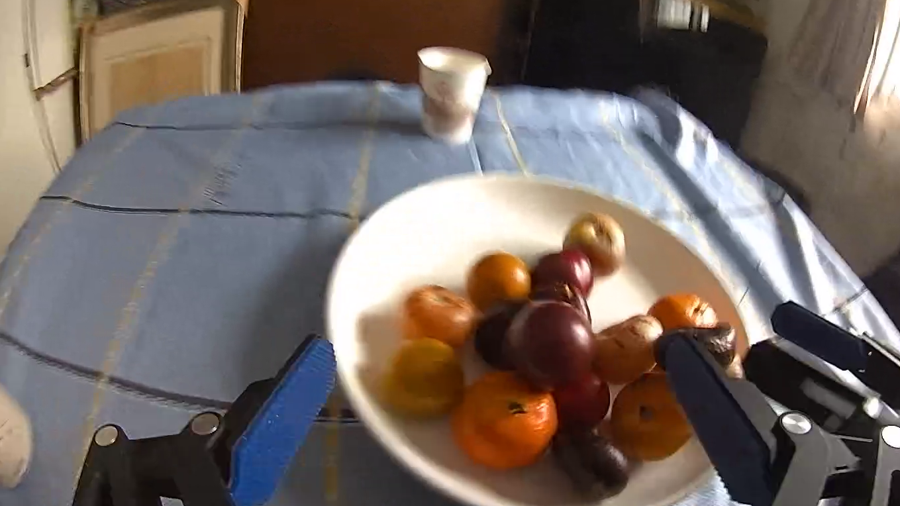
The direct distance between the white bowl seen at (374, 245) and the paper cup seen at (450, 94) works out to 8 in.
